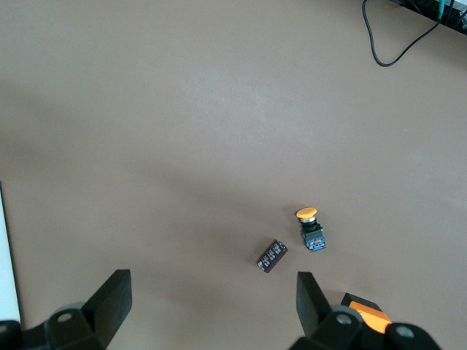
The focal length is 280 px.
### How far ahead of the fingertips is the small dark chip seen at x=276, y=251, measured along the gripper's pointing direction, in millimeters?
367 millimeters

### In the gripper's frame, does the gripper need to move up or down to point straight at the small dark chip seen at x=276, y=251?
down

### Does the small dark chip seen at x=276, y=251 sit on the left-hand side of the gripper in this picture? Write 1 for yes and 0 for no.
0

